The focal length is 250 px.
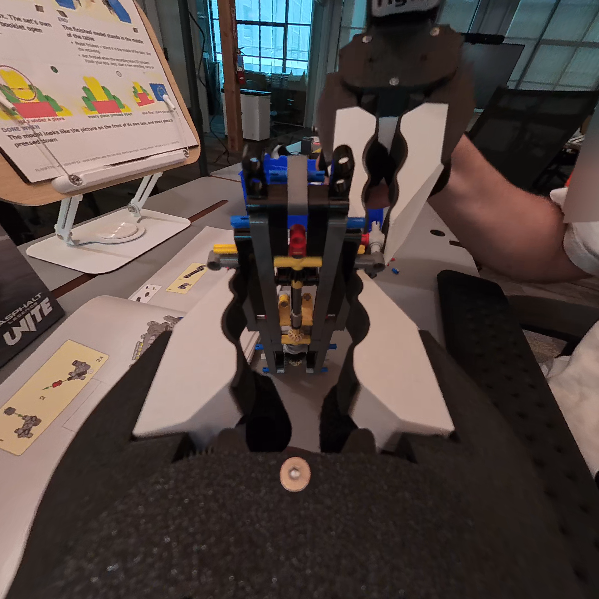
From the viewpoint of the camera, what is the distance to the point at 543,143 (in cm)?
92.0

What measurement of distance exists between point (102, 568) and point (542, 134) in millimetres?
1441

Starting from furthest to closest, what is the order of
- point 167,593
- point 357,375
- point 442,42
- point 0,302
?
1. point 0,302
2. point 442,42
3. point 357,375
4. point 167,593

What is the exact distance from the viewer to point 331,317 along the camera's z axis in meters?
0.15

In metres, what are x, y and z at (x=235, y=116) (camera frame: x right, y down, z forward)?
(-0.947, -2.722, 3.732)

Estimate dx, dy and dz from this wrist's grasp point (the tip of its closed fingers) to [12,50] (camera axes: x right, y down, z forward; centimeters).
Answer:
(-30.0, -24.6, 11.0)

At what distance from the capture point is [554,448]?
218mm

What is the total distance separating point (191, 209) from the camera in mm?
585

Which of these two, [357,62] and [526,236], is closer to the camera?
[357,62]

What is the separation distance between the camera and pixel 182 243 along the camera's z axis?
1.538ft

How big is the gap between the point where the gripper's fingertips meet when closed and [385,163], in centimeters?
11.0

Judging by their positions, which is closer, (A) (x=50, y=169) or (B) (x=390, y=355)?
(B) (x=390, y=355)

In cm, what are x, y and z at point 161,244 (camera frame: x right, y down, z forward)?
(-25.3, -10.1, 45.9)

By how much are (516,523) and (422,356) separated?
0.139ft

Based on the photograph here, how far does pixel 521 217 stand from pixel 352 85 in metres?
0.23

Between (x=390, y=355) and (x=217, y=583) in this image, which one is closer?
(x=217, y=583)

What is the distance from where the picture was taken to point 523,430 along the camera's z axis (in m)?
0.23

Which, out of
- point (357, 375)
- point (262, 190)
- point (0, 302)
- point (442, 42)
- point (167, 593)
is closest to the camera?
point (167, 593)

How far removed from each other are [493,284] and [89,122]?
62.4 centimetres

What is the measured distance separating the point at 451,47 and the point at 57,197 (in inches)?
15.84

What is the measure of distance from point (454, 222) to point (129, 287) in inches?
16.98

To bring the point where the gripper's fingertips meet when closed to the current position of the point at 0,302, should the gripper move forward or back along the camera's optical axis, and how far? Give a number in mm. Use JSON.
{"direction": "forward", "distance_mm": 90}

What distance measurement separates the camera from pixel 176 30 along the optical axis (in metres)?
4.01

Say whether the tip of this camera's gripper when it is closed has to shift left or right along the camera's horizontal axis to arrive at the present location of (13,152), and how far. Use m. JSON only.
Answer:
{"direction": "left", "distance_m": 0.296}

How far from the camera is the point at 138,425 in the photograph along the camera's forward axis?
62mm

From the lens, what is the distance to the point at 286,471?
0.166 feet

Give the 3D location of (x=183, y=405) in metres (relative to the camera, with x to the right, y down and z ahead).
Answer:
(-0.031, 0.028, 0.066)
